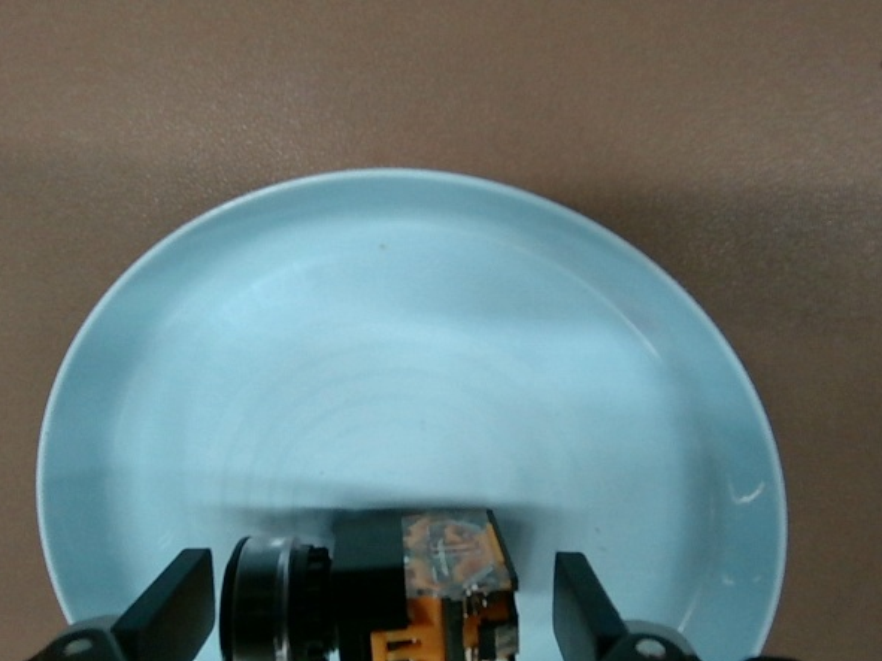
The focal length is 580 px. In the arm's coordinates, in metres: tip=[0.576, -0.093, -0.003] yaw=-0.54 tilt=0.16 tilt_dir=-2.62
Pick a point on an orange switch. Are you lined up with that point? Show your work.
Orange switch: pixel (387, 605)
Where the gripper would land: (383, 583)
Error right in the image ≈ 0.006 m
Error up in the image ≈ 0.017 m, after correcting for the viewing angle (in raw pixels, the point is below the landing spot)
Image right, in the arm's axes = (cos(yaw), sin(yaw)) = (cos(-0.54), sin(-0.54)) = (0.858, -0.514)
Image up, in the arm's axes = (-sin(yaw), cos(yaw)) = (0.514, 0.858)
Move = error right × image right + error up × image up = 0.006 × (0.858, -0.514) + 0.017 × (0.514, 0.858) = (0.014, 0.012) m
Target = tip + move = (0.576, -0.093) + (0.014, 0.012) = (0.590, -0.081) m
Distance to move = √(0.014² + 0.012²) = 0.018 m
Lined up (within 0.02 m)? 0.018 < 0.02, so yes
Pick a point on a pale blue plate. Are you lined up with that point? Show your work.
Pale blue plate: pixel (387, 330)
Where the gripper would land: (383, 583)
Error right in the image ≈ 0.005 m
Error up in the image ≈ 0.074 m
Image right, in the arm's axes = (cos(yaw), sin(yaw)) = (cos(-0.54), sin(-0.54)) = (0.858, -0.514)
Image up, in the arm's axes = (-sin(yaw), cos(yaw)) = (0.514, 0.858)
Move = error right × image right + error up × image up = 0.005 × (0.858, -0.514) + 0.074 × (0.514, 0.858) = (0.042, 0.061) m
Target = tip + move = (0.576, -0.093) + (0.042, 0.061) = (0.618, -0.032) m
Distance to move = √(0.042² + 0.061²) = 0.074 m
Lined up (within 0.02 m)? 0.074 ≥ 0.02, so no
